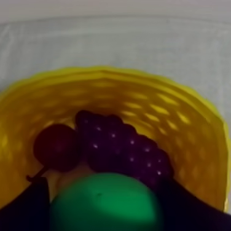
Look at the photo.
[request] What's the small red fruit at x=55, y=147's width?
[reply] 50 millimeters.
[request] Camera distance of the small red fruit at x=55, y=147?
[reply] 240 millimeters.
